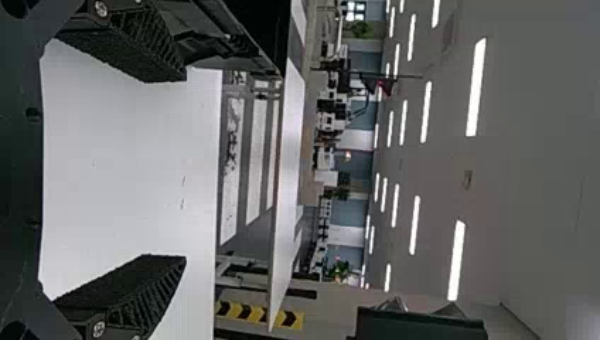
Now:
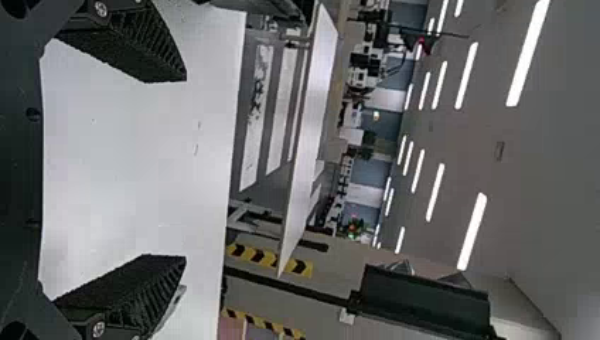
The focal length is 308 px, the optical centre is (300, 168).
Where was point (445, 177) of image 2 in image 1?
[422, 209]
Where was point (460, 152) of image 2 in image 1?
[432, 183]
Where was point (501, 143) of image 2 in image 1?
[469, 173]
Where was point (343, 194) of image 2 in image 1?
[324, 237]
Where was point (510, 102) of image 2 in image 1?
[469, 133]
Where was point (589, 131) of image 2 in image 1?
[542, 152]
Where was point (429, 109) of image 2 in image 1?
[397, 146]
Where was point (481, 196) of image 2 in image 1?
[459, 223]
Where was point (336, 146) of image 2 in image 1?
[312, 190]
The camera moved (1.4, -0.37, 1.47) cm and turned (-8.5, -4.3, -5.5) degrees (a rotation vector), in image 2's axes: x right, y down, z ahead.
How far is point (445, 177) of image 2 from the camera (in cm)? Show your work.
Same point in image 1: (422, 209)
Lens distortion: small
Without the rotation = (422, 209) rotated by (8.5, 4.3, 5.5) degrees = (446, 177)
Parallax in x = 446 - 445 = 1 px, too small to triangulate
Estimated depth ≈ 604.6 cm
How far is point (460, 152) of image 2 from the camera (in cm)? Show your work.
Same point in image 1: (432, 183)
Lens distortion: small
Without the rotation = (432, 183) rotated by (8.5, 4.3, 5.5) degrees = (461, 151)
Parallax in x = 461 - 460 = 1 px, too small to triangulate
Estimated depth ≈ 541.3 cm
